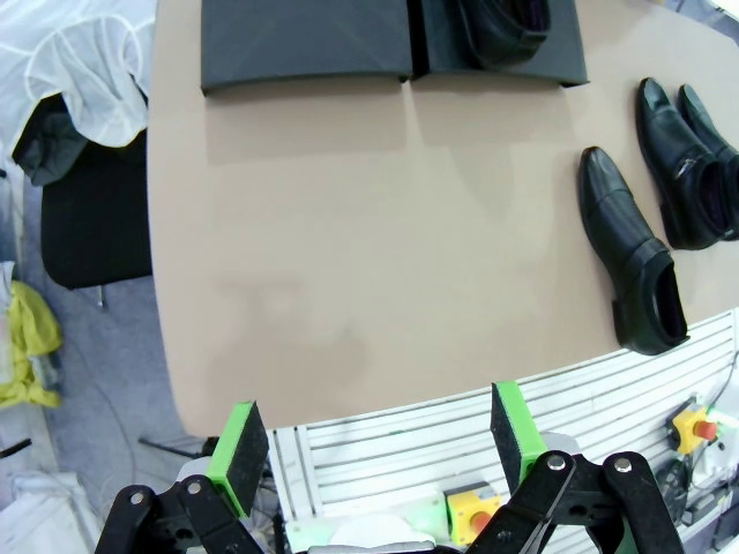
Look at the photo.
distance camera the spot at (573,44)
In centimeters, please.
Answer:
41.3cm, roughly.
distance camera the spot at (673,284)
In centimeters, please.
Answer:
42.0cm, roughly.
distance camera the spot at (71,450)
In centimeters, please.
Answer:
115.3cm, roughly.
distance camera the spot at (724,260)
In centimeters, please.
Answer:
54.4cm, roughly.
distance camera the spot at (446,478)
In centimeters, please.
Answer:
59.4cm, roughly.
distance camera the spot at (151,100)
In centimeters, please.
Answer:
40.0cm, roughly.
